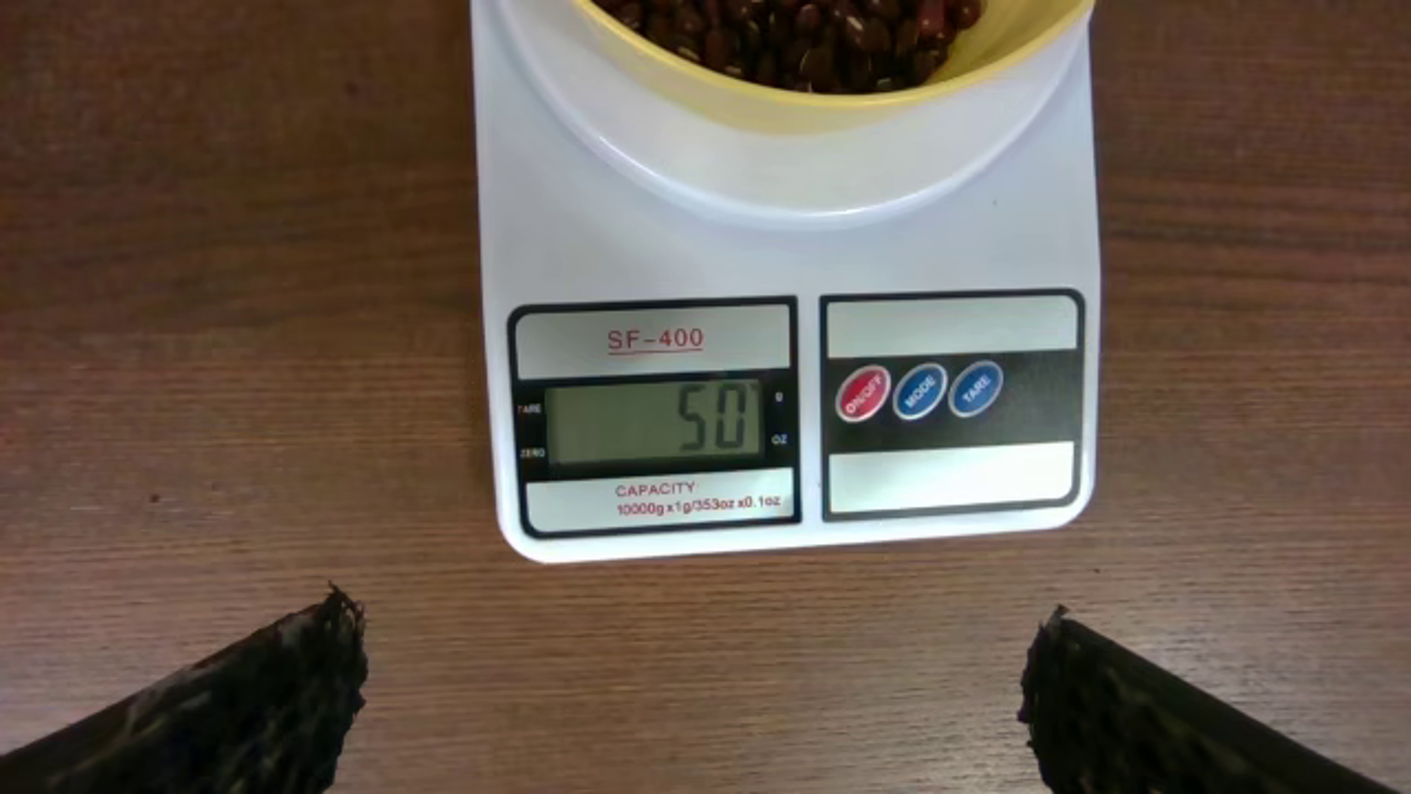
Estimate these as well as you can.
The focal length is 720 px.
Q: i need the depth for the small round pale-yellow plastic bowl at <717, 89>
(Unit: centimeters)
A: 11.1 cm.
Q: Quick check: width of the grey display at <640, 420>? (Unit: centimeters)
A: 1.8 cm.
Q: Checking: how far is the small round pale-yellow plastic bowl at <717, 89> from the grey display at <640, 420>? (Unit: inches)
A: 3.3 in.
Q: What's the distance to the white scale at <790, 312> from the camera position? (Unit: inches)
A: 6.8 in.
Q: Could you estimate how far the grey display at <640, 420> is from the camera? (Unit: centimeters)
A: 17.2 cm.
